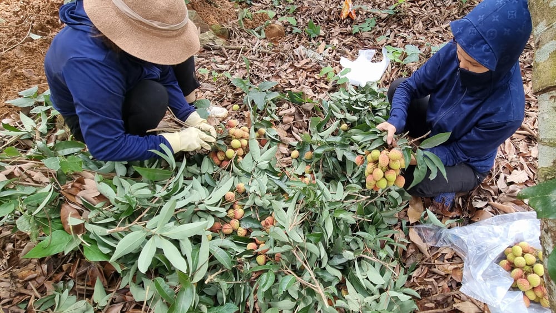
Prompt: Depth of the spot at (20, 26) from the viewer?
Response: approx. 1.552 m

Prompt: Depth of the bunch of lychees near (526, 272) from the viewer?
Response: approx. 1.018 m

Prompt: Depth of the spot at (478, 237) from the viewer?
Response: approx. 1.123 m

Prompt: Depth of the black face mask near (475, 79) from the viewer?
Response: approx. 1.012 m

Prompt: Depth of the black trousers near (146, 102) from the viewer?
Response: approx. 1.124 m

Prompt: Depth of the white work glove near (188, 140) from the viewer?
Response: approx. 1.154 m

